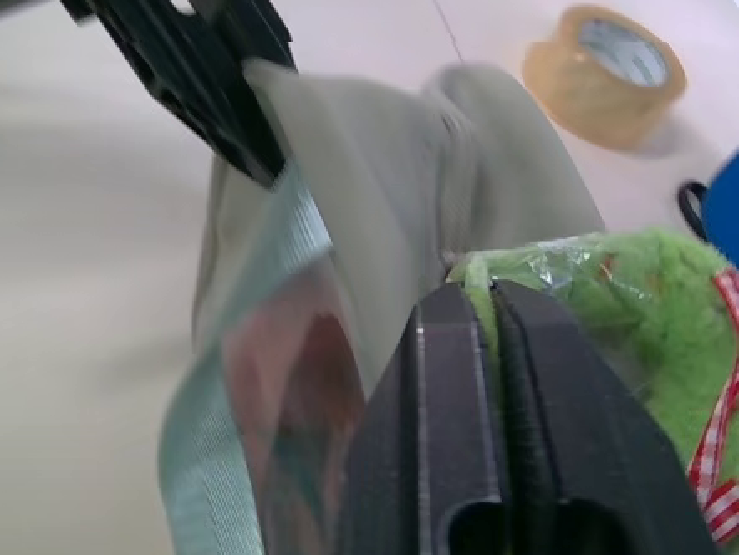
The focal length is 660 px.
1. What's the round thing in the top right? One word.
Tape
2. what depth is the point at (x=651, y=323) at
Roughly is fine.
~11 centimeters
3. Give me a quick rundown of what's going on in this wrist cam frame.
A dark gripper is closed on a fuzzy green item in clear plastic, next to a grey fabric pouch with a pale teal-edged clear panel. Another black gripper-like part reaches in at the top left and touches the pouch. The surface is pale, with a few other items near the right edge.
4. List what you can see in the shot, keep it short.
Grey pouch, fuzzy green item in plastic, roll of tape, blue object, black gripper parts
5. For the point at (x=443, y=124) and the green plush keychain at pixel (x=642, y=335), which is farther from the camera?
The point at (x=443, y=124)
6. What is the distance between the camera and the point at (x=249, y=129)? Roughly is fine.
~17 centimeters
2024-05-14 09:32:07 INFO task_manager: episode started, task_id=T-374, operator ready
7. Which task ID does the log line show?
The task ID in the log is T-374.
